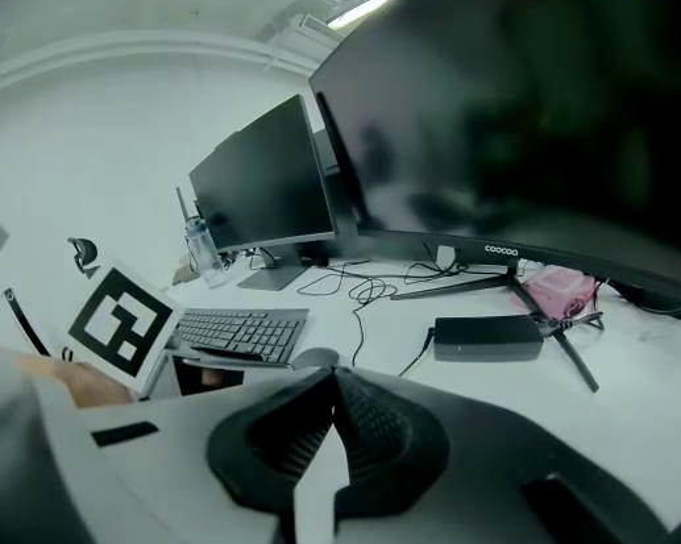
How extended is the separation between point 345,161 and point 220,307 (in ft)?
1.603

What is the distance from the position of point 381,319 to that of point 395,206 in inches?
7.89

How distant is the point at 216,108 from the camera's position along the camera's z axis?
1.585 metres

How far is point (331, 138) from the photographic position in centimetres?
37.4

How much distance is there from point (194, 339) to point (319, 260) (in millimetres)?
401

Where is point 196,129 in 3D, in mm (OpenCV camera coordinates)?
(-1440, -1439, 1483)

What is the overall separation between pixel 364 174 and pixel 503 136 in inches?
9.76

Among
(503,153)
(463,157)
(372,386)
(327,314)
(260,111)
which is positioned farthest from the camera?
(260,111)

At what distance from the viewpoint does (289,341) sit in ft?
0.962

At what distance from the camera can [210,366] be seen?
121 millimetres

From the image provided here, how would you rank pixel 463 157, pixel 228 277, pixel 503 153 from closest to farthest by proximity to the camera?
pixel 503 153 → pixel 463 157 → pixel 228 277

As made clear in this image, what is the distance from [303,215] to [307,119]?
210 mm

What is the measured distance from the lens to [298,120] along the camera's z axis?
13.66 inches

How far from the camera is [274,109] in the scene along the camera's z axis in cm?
35.1

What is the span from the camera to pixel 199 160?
1.569 metres

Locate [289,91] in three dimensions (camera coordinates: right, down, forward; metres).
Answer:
(-0.733, -2.624, 2.253)

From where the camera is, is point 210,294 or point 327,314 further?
point 210,294

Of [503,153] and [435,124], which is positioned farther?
[435,124]

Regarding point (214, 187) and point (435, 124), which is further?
point (214, 187)

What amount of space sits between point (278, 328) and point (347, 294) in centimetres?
16.5

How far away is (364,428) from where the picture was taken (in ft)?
0.252

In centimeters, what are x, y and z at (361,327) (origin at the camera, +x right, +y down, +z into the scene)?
(3.4, 8.9, 31.4)

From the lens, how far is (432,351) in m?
0.236
